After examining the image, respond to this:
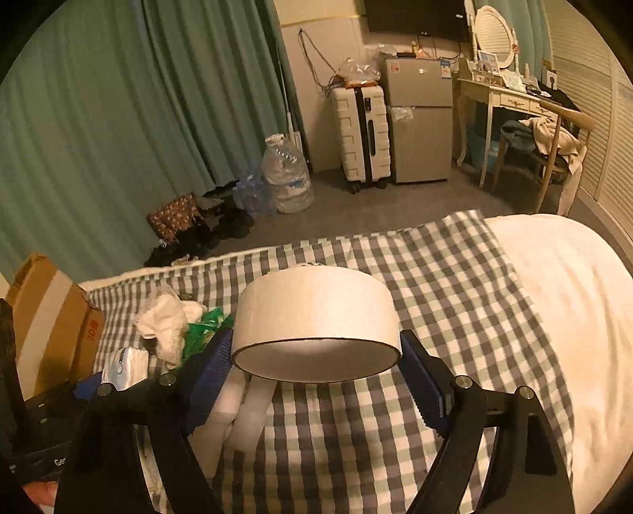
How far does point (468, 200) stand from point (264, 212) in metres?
1.229

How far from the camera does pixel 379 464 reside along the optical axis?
117 mm

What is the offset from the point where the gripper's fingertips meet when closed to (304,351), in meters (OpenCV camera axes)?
(-0.008, 0.014, 0.008)

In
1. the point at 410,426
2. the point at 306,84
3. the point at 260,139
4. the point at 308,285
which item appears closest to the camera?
the point at 308,285

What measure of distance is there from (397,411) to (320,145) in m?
1.742

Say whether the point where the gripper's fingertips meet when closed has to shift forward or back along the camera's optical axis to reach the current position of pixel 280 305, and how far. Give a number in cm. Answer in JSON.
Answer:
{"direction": "back", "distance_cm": 3.8}

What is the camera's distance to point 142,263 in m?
1.113

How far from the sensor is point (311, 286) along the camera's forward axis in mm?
94

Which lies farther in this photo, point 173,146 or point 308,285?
point 173,146

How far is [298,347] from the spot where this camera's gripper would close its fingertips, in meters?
0.019

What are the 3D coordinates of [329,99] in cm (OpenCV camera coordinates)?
(8.4, -110.3, 134.3)

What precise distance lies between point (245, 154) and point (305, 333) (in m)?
1.900

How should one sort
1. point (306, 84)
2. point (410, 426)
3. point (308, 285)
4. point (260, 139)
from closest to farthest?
1. point (308, 285)
2. point (410, 426)
3. point (306, 84)
4. point (260, 139)

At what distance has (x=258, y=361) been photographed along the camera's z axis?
4.82 inches

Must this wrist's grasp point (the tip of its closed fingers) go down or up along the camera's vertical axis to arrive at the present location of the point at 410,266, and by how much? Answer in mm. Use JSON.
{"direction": "up", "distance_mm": 35}

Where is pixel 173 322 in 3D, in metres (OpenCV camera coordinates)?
(-0.108, 0.043, 0.159)

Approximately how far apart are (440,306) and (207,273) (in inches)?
9.50

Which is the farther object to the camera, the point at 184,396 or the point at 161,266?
the point at 161,266

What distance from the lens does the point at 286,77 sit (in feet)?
4.077

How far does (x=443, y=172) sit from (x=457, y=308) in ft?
4.812

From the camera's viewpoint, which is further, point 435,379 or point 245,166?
point 245,166

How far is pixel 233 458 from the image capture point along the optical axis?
0.132 m

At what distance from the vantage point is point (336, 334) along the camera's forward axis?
83mm

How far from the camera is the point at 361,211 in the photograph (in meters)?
1.291

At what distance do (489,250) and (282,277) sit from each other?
0.206 meters

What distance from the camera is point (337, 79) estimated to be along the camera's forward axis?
3.817ft

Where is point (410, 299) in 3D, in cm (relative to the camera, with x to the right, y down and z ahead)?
(7.9, 2.9, 19.4)
